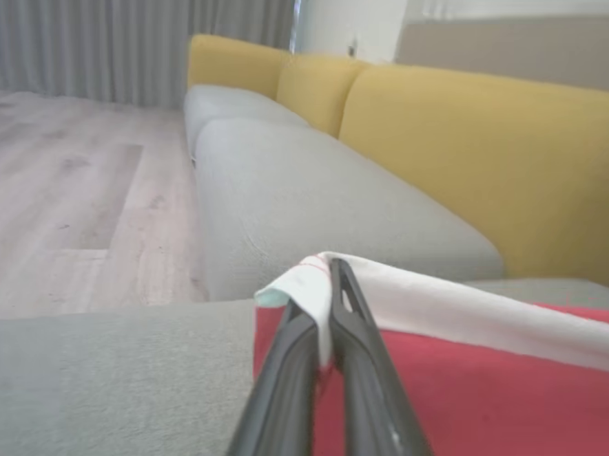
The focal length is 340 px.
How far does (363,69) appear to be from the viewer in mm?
1486

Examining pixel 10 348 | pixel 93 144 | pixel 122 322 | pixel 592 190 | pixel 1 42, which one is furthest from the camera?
pixel 1 42

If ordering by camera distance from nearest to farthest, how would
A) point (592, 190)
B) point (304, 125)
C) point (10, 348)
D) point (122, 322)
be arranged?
point (10, 348) → point (122, 322) → point (592, 190) → point (304, 125)

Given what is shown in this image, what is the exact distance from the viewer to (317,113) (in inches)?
69.07

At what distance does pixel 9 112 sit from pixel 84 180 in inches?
51.93

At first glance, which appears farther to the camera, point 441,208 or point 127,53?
point 127,53

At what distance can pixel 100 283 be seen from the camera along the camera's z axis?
887 mm

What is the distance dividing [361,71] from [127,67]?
7.869 ft

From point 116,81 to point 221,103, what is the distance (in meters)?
1.898

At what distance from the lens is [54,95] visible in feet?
9.409

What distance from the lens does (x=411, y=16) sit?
1.625 meters

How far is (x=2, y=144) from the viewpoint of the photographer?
1.656 metres

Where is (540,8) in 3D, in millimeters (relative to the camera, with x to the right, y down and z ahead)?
(886, -831, 1212)

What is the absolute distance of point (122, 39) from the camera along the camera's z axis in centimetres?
287.5

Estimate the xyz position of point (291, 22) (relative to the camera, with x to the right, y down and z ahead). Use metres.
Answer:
(-0.115, -1.928, 3.220)

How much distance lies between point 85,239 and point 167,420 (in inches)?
40.78

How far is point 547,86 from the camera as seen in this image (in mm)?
731

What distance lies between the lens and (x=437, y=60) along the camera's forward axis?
1359 millimetres

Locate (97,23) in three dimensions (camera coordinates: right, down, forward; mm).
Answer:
(-1650, -1635, 2773)

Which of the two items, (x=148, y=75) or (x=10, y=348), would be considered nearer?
(x=10, y=348)

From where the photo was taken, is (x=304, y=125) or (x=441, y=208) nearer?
(x=441, y=208)

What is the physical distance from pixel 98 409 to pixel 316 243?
0.370 metres

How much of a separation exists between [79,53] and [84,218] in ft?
7.918
